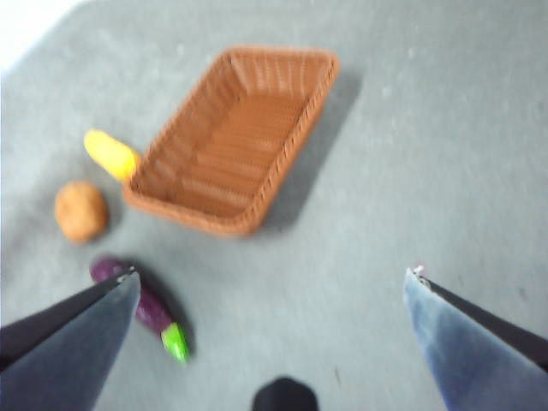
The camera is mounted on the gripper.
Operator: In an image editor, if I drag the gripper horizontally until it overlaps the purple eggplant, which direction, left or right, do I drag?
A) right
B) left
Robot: B)
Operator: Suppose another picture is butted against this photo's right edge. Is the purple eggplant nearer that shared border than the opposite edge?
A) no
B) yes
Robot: A)
